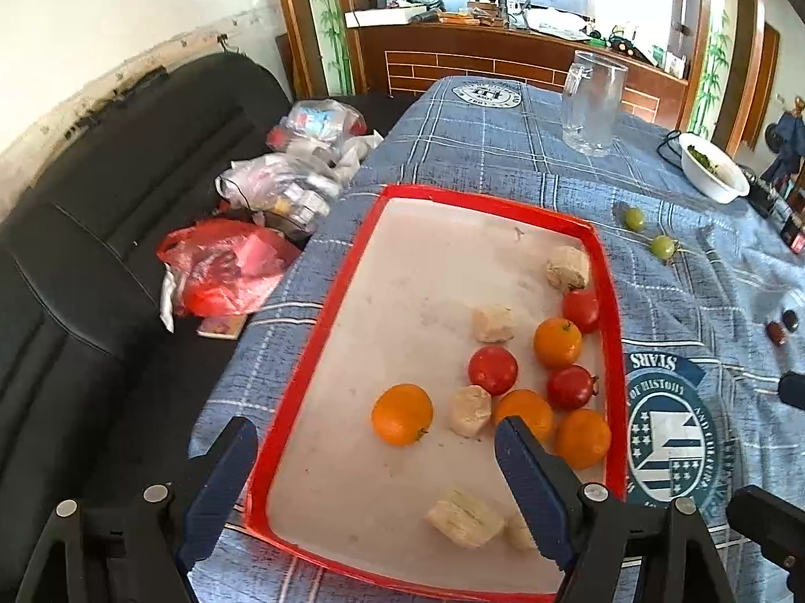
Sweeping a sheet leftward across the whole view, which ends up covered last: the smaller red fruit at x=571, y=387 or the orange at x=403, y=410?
The orange.

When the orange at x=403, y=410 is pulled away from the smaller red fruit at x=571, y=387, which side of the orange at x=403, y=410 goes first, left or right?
Left.

